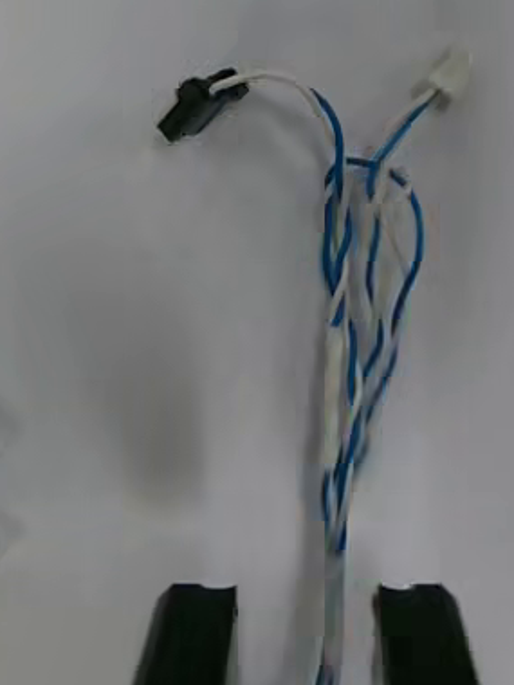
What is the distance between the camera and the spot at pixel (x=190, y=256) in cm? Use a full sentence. From the viewpoint of this photo, the spot at pixel (x=190, y=256) is 11.1 cm away.
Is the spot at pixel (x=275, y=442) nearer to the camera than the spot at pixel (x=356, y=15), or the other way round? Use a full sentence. Between the spot at pixel (x=356, y=15) and the spot at pixel (x=275, y=442), the lens is nearest to the spot at pixel (x=356, y=15).
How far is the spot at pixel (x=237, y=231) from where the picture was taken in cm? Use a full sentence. The estimated depth of the spot at pixel (x=237, y=231) from the camera is 11.0 cm.
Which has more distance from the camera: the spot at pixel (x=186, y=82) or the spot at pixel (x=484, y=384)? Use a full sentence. Depth comparison of the spot at pixel (x=484, y=384) and the spot at pixel (x=186, y=82): the farther is the spot at pixel (x=484, y=384).
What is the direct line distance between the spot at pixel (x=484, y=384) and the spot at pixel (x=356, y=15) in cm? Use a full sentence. The spot at pixel (x=356, y=15) lies at a distance from the spot at pixel (x=484, y=384) of about 6.4 cm.
